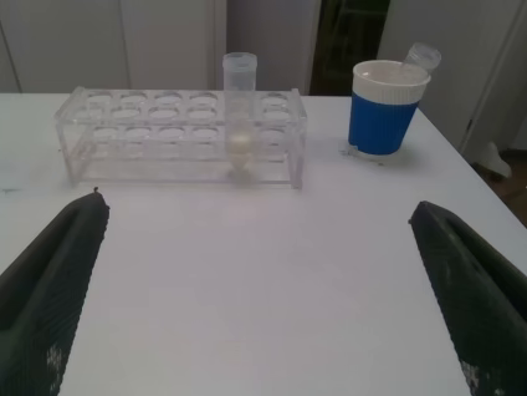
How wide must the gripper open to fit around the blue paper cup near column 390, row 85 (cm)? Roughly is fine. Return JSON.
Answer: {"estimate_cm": 6}
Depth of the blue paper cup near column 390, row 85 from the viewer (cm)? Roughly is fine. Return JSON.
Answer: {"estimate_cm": 39}
